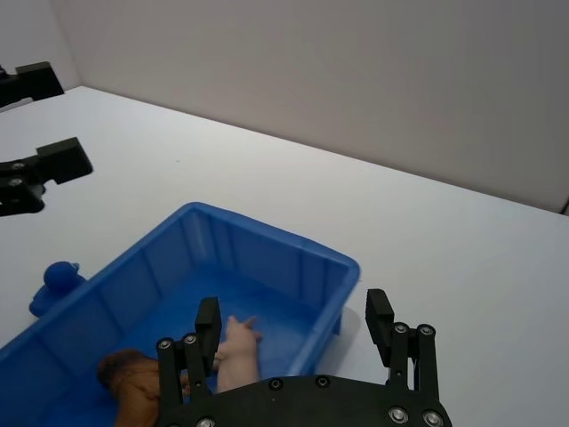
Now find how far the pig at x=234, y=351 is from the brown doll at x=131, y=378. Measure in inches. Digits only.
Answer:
2.9
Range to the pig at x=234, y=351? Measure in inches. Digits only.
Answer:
10.4
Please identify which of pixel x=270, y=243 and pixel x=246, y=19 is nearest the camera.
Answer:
pixel x=270, y=243
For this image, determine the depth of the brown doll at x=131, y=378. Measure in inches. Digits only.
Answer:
9.4
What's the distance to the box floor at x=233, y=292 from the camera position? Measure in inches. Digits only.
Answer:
13.4
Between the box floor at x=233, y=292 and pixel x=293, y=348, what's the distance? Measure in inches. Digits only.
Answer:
3.2
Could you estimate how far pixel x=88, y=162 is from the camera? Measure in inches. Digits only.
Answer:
6.8
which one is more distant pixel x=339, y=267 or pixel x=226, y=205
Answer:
pixel x=226, y=205
